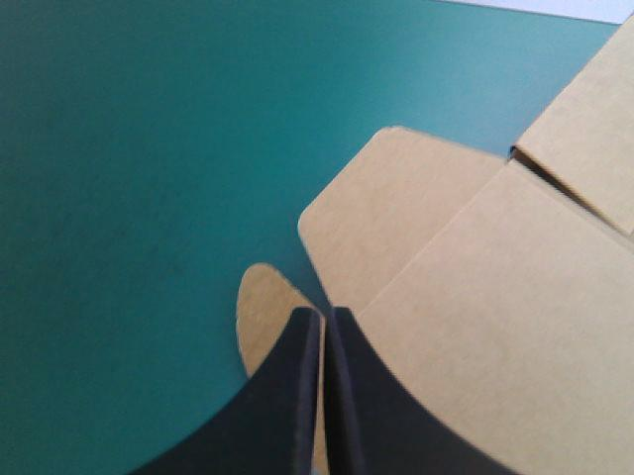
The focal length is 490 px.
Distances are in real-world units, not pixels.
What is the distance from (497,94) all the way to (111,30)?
1.496ft

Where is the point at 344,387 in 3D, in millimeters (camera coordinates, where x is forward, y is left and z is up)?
(84, -5, -29)

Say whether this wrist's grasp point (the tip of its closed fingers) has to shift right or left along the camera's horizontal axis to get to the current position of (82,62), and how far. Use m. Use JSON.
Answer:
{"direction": "left", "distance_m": 0.278}

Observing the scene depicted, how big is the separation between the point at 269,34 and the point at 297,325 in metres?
0.511

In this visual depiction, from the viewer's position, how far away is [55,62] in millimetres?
596

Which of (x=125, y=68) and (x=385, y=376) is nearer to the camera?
(x=385, y=376)

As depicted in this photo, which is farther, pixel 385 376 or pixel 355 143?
pixel 355 143

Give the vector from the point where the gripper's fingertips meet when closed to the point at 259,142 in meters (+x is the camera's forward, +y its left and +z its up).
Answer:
(0.375, 0.059, 0.105)

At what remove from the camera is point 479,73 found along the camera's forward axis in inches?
19.90

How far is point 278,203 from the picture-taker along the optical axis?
1.520 feet

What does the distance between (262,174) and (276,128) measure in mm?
56

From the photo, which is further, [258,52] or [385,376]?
[258,52]

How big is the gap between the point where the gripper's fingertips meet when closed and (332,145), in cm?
38.1

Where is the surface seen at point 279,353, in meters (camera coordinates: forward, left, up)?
(0.094, 0.007, -0.027)

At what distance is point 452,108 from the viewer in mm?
496

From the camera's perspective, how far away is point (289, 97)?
20.43 inches

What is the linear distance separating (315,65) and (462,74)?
15.5 centimetres

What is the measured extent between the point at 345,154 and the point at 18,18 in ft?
1.603

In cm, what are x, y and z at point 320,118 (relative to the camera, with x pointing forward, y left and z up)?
(50.7, -0.5, 10.0)

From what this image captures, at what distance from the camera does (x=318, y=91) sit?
1.707 ft

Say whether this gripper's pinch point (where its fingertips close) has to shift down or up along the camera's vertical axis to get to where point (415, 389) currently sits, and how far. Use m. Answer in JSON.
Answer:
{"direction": "down", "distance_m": 0.053}

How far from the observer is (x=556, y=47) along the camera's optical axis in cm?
50.0

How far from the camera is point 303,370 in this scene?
0.290 ft

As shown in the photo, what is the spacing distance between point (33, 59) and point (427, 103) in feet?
1.570

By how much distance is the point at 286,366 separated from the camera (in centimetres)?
8.9
